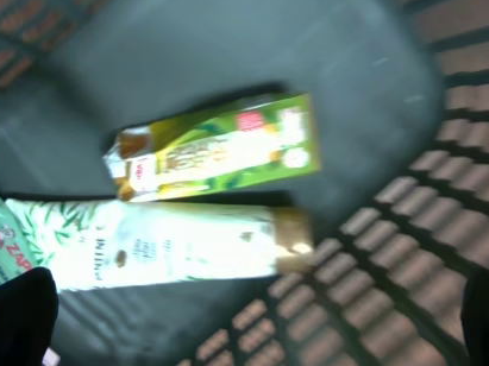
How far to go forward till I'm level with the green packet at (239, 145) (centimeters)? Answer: 15.6cm.
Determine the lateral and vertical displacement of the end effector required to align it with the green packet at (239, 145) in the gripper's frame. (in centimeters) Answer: Left: 0.8cm; down: 3.4cm.
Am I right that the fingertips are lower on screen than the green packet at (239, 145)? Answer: Yes.
